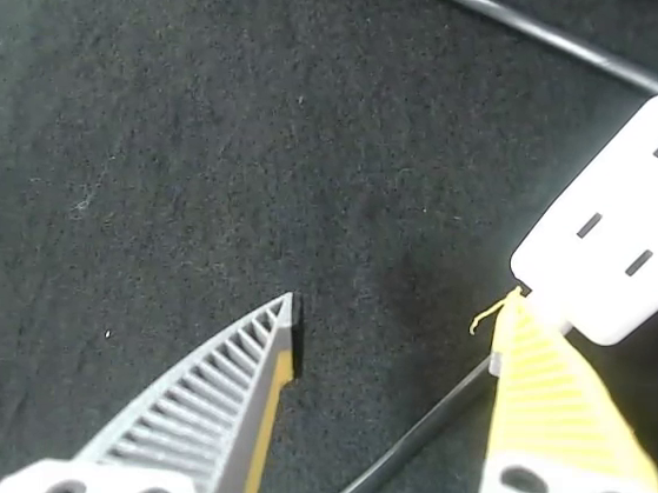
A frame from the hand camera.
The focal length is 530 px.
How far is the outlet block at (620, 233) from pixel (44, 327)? 19.3 centimeters
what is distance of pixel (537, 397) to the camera 9.4 centimeters
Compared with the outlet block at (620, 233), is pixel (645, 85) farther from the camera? yep
